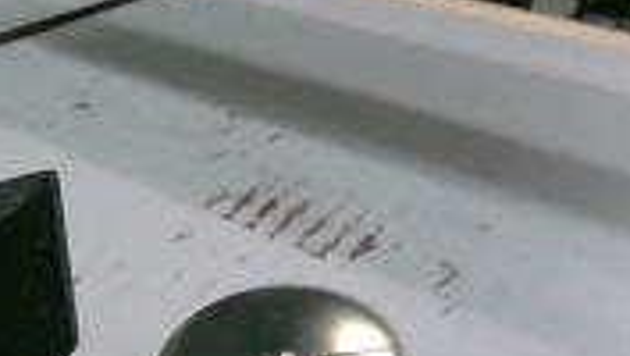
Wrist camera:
what is distance between pixel [12, 161] and pixel [186, 243]
Give it in cm.
About 10.4 centimetres
Which is nearer in depth, pixel [186, 243] or pixel [293, 325]?
Pixel [293, 325]
What distance separates pixel [617, 105] from the camera? Give it in cm.
About 39.0 centimetres
Pixel [617, 105] to pixel [105, 208], how far? Give it in cm.
About 25.7 centimetres
Depth reading at pixel [354, 304]? Give it in cm.
About 13.7 centimetres
